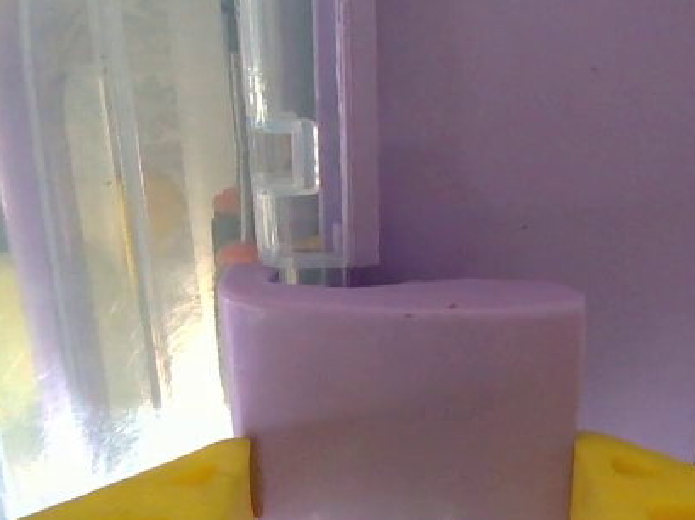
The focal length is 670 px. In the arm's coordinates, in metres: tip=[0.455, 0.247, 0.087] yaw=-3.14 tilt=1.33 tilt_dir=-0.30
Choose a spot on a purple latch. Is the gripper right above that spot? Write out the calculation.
Purple latch: at (406, 422)
Going straight down, the gripper lands at: (411, 469)
Error right in the picture ≈ 0.009 m
Error up in the picture ≈ 0.012 m
Picture right, in the arm's axes = (cos(yaw), sin(yaw)) = (cos(-3.14), sin(-3.14)) = (-1.000, -0.002)
Picture up, in the arm's axes = (-sin(yaw), cos(yaw)) = (0.002, -1.000)
Move = error right × picture right + error up × picture up = 0.009 × (-1.000, -0.002) + 0.012 × (0.002, -1.000) = (-0.009, -0.012) m
New position = tip + move = (0.455, 0.247) + (-0.009, -0.012) = (0.446, 0.235) m
Distance to move = √((-0.009)² + (-0.012)²) = 0.015 m
Lined up (within 0.02 m)? 0.015 < 0.02, so yes
